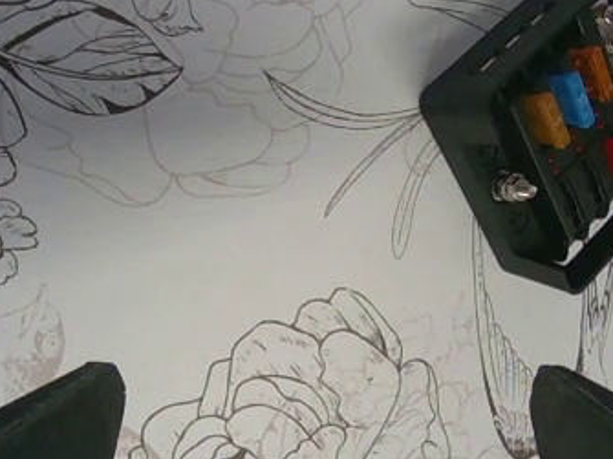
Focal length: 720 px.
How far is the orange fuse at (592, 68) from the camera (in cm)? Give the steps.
True size ≈ 1.9 cm
Edges: (583, 48), (608, 99)
Size in the image = √((608 - 583)² + (99 - 48)²) = 57 px
Depth = focal length · true size / size in the image = 720 · 1.9 / 57 = 24.0 cm
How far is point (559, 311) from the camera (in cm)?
30.0
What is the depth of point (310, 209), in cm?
22.5
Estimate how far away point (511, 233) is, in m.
0.26
